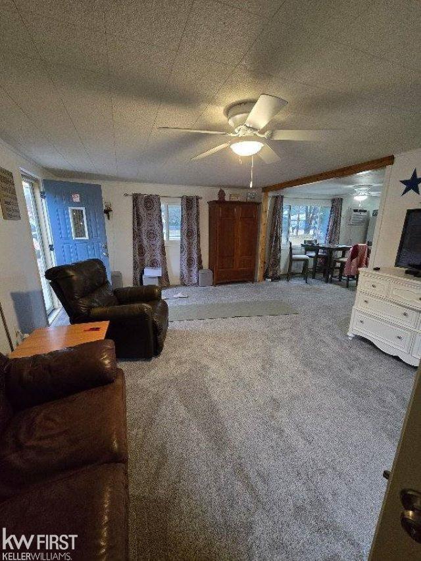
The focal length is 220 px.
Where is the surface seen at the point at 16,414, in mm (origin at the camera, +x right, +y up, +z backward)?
(-1015, -700, -1168)

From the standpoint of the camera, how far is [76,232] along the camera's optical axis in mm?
3654

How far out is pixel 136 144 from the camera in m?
2.26

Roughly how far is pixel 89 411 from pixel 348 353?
8.38ft

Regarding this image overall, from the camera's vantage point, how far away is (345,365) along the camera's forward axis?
2.27 metres

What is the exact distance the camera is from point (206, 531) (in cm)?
104

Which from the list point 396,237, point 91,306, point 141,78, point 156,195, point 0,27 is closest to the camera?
point 0,27

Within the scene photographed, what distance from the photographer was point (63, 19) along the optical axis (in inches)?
33.9

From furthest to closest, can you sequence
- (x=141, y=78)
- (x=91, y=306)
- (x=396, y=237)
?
(x=396, y=237)
(x=91, y=306)
(x=141, y=78)

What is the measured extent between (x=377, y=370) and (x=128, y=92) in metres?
3.07

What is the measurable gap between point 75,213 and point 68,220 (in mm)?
175

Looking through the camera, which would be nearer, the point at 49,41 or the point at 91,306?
the point at 49,41

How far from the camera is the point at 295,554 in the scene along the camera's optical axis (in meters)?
0.97

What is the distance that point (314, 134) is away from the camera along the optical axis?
5.31ft

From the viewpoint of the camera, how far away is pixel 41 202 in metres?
3.41

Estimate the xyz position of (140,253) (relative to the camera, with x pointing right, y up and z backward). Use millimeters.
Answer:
(-1508, 580, -4797)

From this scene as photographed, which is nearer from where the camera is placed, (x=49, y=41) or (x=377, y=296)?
(x=49, y=41)

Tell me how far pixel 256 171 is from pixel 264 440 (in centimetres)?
339

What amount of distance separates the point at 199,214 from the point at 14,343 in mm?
3943

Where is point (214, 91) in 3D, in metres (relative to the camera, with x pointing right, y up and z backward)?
(0.02, 1.14, -1.34)

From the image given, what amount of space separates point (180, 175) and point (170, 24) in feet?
9.87

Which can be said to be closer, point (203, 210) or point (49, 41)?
point (49, 41)

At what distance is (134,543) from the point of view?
3.24ft
